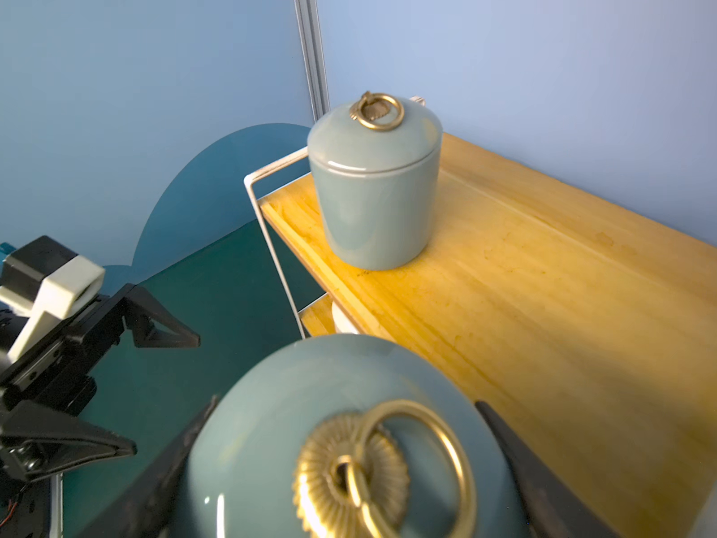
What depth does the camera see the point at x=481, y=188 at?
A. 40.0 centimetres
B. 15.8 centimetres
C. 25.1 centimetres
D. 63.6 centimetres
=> C
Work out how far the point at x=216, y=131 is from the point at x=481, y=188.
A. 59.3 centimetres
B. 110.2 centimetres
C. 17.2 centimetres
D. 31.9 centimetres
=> A
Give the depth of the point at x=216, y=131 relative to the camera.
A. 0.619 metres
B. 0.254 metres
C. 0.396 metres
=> A
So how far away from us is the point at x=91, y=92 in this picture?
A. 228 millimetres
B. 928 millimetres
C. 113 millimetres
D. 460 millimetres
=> D
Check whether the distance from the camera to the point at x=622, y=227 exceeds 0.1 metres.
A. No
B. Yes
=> B
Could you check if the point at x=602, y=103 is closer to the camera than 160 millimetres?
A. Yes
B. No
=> B
